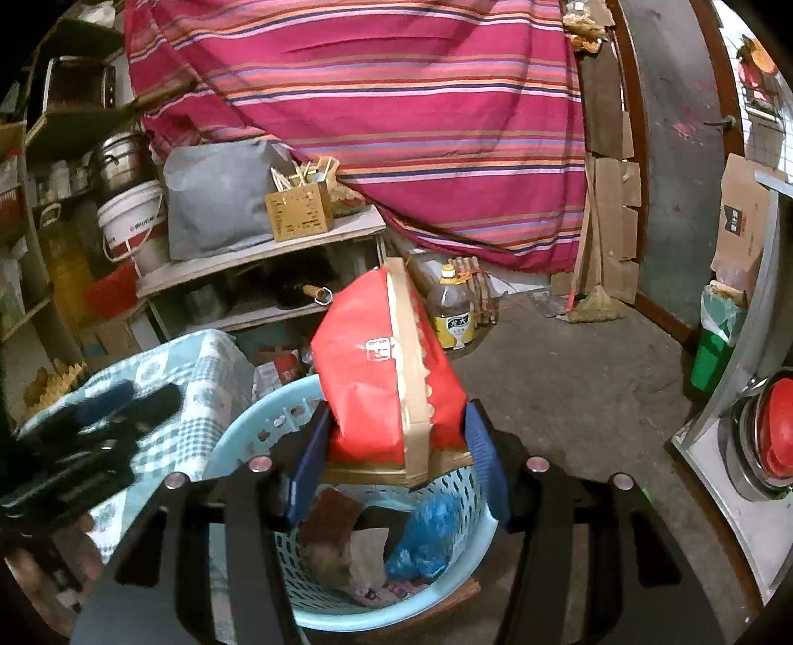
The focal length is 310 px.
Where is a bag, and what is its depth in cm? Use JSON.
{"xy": [395, 395], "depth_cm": 11.0}
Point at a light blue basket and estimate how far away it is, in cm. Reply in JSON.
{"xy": [477, 529], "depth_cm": 16.2}
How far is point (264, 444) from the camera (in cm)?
27.9
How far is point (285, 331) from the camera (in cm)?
103.1
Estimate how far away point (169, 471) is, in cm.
22.9
